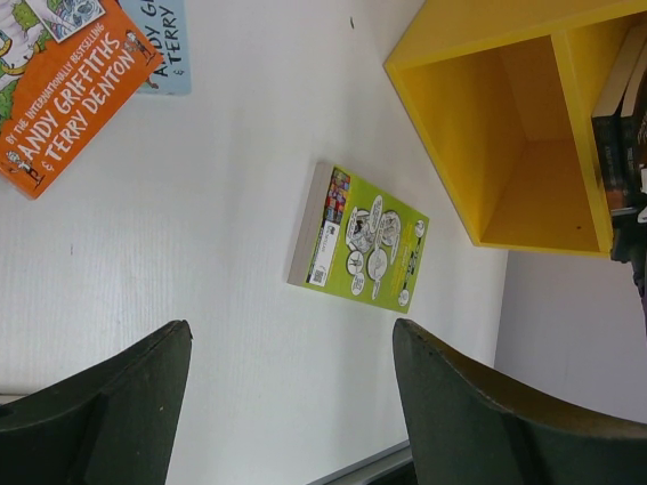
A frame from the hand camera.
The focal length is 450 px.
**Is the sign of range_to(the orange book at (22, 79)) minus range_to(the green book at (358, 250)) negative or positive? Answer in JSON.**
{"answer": "negative"}

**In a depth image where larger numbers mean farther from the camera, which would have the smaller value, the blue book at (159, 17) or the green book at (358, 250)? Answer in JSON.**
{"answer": "the blue book"}

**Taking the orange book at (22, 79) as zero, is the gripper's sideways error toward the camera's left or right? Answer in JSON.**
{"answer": "right"}

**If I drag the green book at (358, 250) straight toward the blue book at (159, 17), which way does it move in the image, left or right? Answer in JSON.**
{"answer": "left"}

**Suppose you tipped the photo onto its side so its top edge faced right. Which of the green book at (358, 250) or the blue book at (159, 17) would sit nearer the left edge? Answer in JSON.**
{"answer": "the green book"}

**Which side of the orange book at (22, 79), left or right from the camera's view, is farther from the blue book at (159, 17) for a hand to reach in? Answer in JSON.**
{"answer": "left"}

